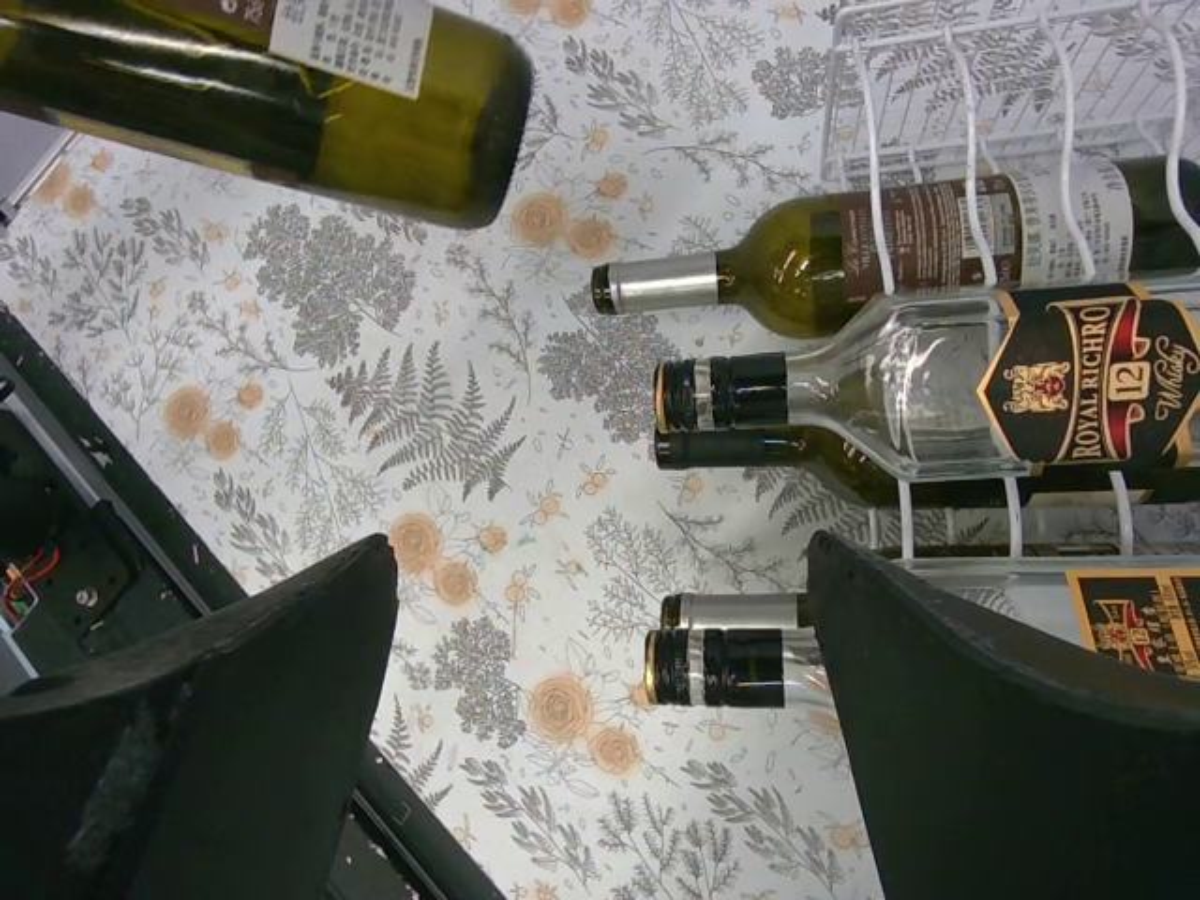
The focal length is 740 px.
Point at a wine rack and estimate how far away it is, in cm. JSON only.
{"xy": [947, 89], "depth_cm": 46.2}
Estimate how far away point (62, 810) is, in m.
0.059
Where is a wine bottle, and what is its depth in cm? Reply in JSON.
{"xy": [844, 469], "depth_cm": 35.6}
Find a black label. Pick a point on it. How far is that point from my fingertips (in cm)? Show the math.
Where the fingertips would meet: pixel (598, 553), depth ≈ 14.9 cm
Black label: pixel (1094, 374), depth ≈ 23.7 cm
Ahead = object depth - fingertip depth = 23.7 - 14.9 = 8.8 cm
Right of the fingertips ≈ 16.0 cm
Down from the fingertips ≈ -4.7 cm
Straight-line distance = √(ahead² + right² + down²) = √(8.8² + 16.0² + (-4.7)²) = 18.9 cm
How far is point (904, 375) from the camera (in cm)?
24.9
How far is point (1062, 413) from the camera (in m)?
0.241
